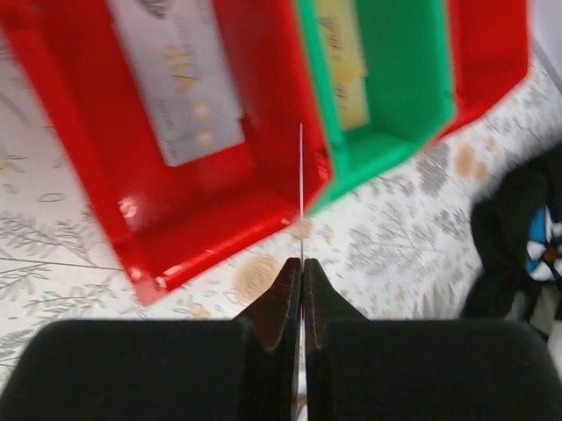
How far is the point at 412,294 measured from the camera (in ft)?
1.368

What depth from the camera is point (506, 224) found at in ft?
1.430

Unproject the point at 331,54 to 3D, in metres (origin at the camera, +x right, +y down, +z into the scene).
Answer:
(0.039, -0.118, 0.285)

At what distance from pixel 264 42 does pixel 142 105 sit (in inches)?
3.16

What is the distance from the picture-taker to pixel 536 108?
493mm

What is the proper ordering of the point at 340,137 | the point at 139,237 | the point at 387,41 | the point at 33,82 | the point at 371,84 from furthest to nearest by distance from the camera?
the point at 371,84 > the point at 387,41 > the point at 139,237 > the point at 340,137 > the point at 33,82

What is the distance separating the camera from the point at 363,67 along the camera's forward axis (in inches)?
11.97

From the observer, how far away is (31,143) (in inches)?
8.06

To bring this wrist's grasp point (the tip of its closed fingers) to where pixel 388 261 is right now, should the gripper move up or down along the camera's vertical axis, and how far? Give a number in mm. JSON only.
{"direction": "down", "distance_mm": 33}

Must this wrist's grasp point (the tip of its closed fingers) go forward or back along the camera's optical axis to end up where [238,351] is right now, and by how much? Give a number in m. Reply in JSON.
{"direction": "back", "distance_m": 0.115}

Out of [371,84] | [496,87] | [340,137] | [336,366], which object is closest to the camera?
[336,366]

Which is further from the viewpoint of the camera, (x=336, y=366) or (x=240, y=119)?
(x=240, y=119)

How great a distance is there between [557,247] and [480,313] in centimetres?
14.6

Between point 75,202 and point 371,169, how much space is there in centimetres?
19.5

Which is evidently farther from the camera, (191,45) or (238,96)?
(238,96)

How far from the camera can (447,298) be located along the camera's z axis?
46.2 cm

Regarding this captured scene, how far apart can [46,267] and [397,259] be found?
0.306 metres

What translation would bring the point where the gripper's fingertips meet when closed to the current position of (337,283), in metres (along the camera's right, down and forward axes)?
(0.044, 0.048, 0.200)

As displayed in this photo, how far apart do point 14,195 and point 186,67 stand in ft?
0.376

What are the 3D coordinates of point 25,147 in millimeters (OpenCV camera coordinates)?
(-131, -32, 204)

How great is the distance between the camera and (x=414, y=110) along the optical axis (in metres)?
0.284

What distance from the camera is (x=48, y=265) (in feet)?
0.723

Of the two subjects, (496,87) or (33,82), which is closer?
(33,82)

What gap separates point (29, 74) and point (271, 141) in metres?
0.129

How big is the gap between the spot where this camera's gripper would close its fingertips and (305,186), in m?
0.090

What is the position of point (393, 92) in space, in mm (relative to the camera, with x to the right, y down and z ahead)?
(89, -93, 292)

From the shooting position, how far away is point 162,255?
22.2 centimetres
